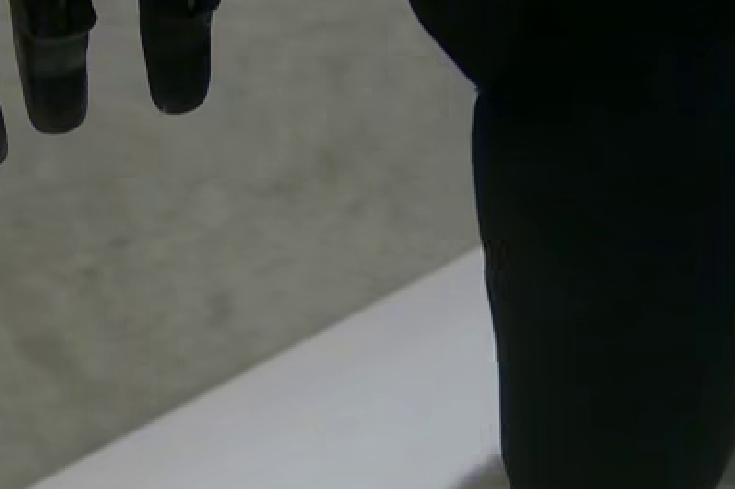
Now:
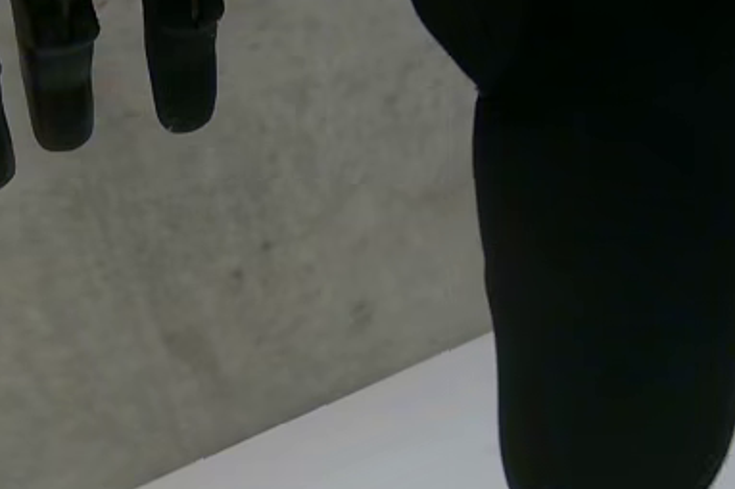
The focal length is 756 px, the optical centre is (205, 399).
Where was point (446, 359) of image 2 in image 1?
[305, 348]
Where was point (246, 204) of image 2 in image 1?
[94, 200]
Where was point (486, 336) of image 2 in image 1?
[342, 323]
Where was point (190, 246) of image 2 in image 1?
[38, 245]
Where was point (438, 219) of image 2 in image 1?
[287, 211]
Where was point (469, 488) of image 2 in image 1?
[330, 463]
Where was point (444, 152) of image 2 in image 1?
[288, 145]
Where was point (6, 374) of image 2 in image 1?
out of view
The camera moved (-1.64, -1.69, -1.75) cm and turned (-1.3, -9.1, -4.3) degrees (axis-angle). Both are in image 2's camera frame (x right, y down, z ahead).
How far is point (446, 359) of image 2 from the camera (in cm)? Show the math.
Same point in image 1: (305, 348)
Lens distortion: small
With the camera's turn undone = (305, 348) rotated by (1.3, 9.1, 4.3) degrees = (435, 341)
Parallax in y = 341 - 359 = -18 px
Pixels from centre = 341 - 399 = -58 px
Depth = (focal length * move down - pixels from centre * move ahead) / parallax = (756 * (-1.69) - (-58) * (-1.75)) / (-18) = (-1277.64 - 101.5) / (-18) = -1379.14 / (-18) = 76.6 cm
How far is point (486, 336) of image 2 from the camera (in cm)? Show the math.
Same point in image 1: (342, 323)
Lens distortion: small
With the camera's turn undone = (342, 323) rotated by (1.3, 9.1, 4.3) degrees = (478, 318)
Parallax in y = 318 - 336 = -18 px
Pixels from centre = 318 - 399 = -81 px
Depth = (focal length * move down - pixels from centre * move ahead) / parallax = (756 * (-1.69) - (-81) * (-1.75)) / (-18) = (-1277.64 - 141.75) / (-18) = -1419.39 / (-18) = 78.9 cm
